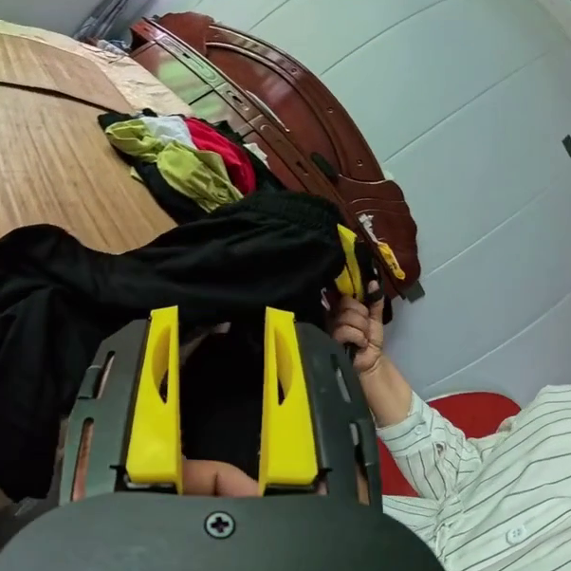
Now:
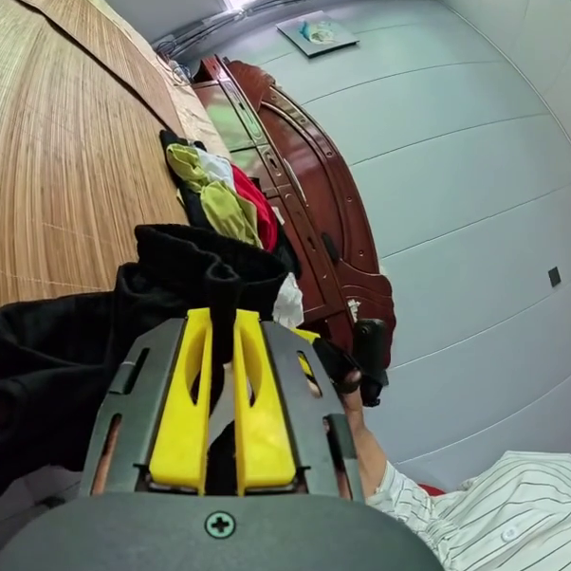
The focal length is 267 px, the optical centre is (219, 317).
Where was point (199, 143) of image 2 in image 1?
[147, 110]
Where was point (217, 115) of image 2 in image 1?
[166, 72]
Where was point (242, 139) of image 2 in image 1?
[199, 87]
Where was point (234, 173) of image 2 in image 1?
[191, 126]
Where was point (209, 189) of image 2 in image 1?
[164, 154]
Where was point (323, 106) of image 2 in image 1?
[272, 25]
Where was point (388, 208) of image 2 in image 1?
[375, 108]
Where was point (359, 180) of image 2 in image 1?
[334, 88]
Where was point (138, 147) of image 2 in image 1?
[72, 146]
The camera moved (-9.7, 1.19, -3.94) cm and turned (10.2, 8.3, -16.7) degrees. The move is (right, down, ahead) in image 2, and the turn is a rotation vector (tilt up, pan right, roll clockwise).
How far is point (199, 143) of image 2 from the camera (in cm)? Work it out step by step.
Match in image 1: (147, 110)
Lens distortion: too large to triangulate
Estimated depth ≈ 88.4 cm
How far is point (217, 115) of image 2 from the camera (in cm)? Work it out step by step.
Match in image 1: (166, 72)
Lens distortion: too large to triangulate
Estimated depth ≈ 142.0 cm
